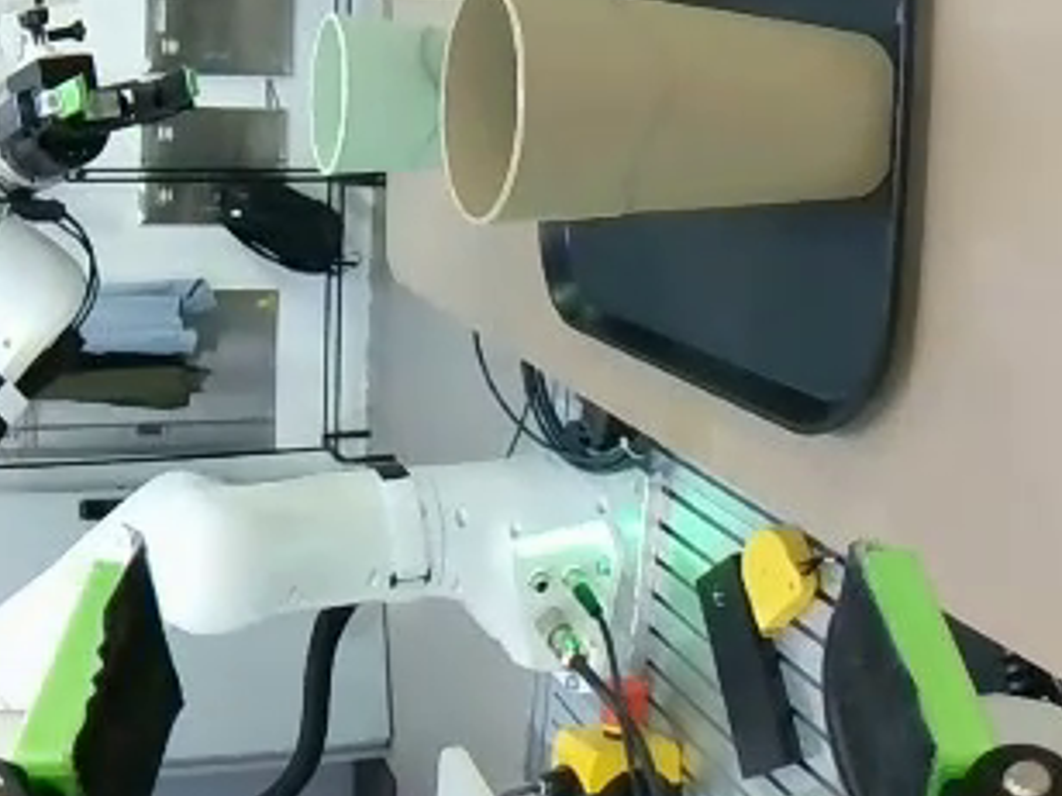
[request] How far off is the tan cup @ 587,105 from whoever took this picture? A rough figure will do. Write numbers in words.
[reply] Sixteen inches.
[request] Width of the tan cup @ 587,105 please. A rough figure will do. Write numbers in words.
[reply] Three inches.
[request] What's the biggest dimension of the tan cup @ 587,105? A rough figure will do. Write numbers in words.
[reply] Seven inches.
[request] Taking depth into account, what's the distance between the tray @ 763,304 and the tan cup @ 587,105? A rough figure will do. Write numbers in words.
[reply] Seven inches.
